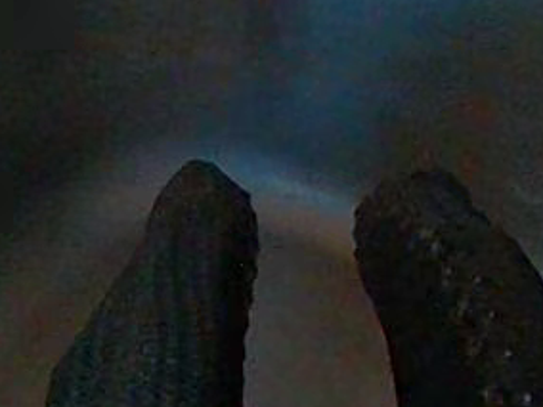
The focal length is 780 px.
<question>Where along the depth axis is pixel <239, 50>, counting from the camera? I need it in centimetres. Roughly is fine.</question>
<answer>33</answer>
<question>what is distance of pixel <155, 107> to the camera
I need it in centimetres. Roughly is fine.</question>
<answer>34</answer>
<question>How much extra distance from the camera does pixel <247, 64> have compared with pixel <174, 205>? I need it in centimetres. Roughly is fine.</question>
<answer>25</answer>
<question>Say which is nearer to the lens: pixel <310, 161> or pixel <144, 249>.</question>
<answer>pixel <144, 249></answer>
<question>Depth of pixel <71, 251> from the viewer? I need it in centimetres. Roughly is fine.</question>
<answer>35</answer>
